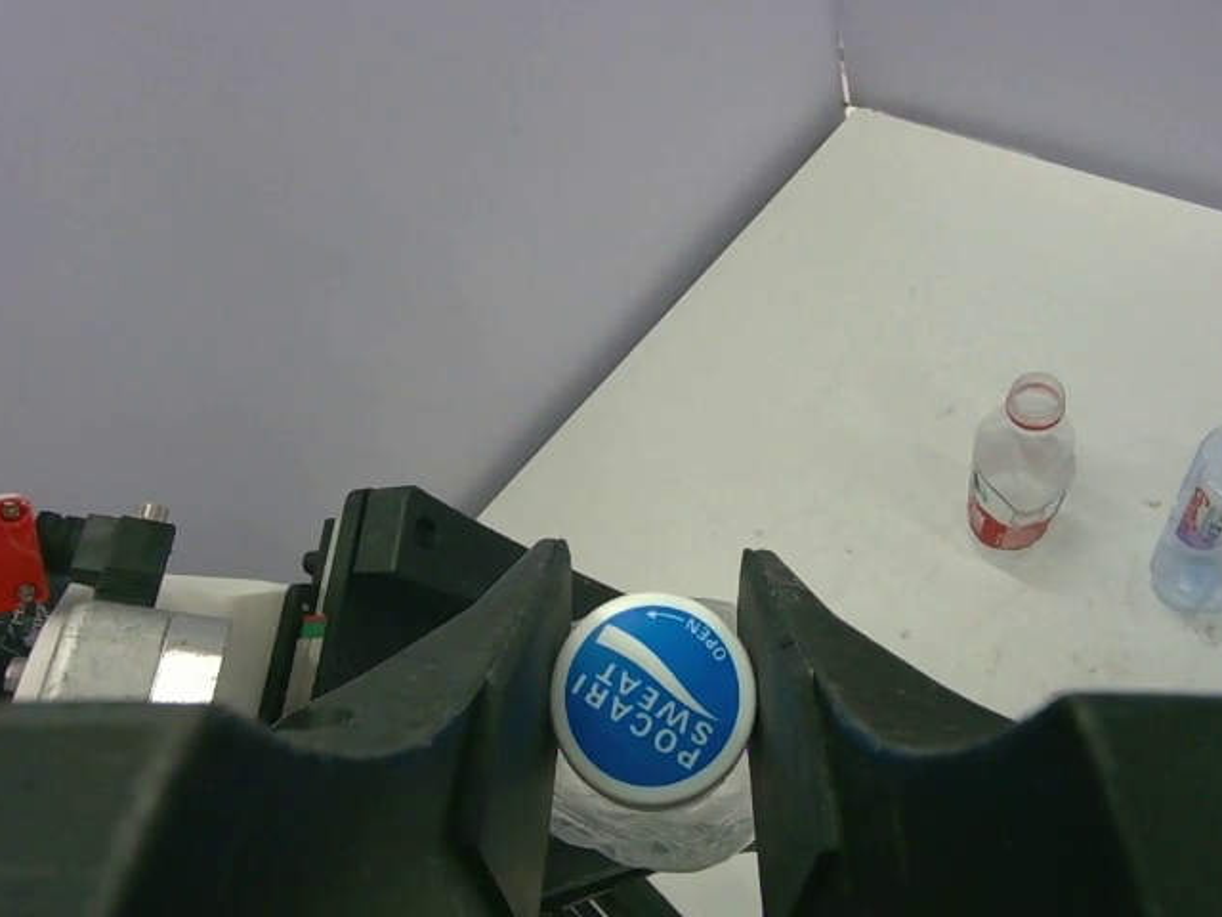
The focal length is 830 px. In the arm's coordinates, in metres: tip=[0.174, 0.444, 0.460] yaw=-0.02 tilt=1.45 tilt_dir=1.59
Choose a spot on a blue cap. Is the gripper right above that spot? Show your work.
Blue cap: pixel (655, 673)
Where the gripper would land: (873, 862)
Offset right in the picture ≈ 0.009 m, after correcting for the viewing angle (in raw pixels, the point is left of the landing spot)
Offset up in the picture ≈ -0.030 m, after correcting for the viewing angle (in raw pixels, the point is above the landing spot)
Picture right, in the arm's axes = (cos(yaw), sin(yaw)) = (cos(-0.02), sin(-0.02)) = (1.000, -0.020)
Picture up, in the arm's axes = (-sin(yaw), cos(yaw)) = (0.020, 1.000)
Move = offset right × picture right + offset up × picture up = 0.009 × (1.000, -0.020) + (-0.030) × (0.020, 1.000) = (0.008, -0.030) m
Target = tip + move = (0.174, 0.444) + (0.008, -0.030) = (0.182, 0.414) m
Length of the move = √(0.008² + (-0.030)²) = 0.031 m
Lined up (within 0.02 m)? 0.031 ≥ 0.02, so no
